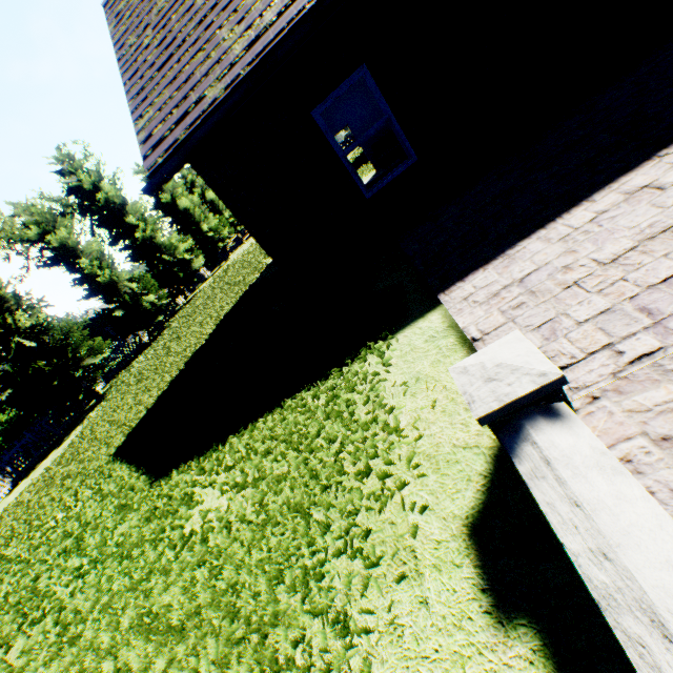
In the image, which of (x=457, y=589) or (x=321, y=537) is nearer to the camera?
(x=457, y=589)

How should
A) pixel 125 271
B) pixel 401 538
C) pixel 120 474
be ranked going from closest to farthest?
pixel 401 538, pixel 120 474, pixel 125 271

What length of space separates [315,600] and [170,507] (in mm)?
2885

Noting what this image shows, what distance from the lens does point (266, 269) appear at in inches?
544

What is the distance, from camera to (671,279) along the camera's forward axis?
6.89 ft

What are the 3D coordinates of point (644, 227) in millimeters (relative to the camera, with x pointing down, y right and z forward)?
(-824, 2328, 2547)

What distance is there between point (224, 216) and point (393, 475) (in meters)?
50.2

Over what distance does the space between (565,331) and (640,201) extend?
1504mm

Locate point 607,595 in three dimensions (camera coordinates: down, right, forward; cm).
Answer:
(85, 89, 110)

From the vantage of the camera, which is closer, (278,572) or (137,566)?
(278,572)

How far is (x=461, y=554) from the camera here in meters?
1.92

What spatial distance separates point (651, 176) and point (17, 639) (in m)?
8.62

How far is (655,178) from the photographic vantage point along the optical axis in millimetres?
2867

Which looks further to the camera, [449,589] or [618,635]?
[449,589]

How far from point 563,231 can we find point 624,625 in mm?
3062

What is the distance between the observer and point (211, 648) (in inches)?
90.7

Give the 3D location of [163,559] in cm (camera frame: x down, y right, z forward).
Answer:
(235, -182, 354)

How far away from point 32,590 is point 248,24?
29.8ft

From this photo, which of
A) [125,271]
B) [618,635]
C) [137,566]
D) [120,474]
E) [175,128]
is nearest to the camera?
[618,635]

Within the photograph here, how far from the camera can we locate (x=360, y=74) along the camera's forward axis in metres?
5.10

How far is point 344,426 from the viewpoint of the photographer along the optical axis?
330cm

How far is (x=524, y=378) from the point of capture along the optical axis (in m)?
1.66

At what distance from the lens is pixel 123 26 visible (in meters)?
7.47
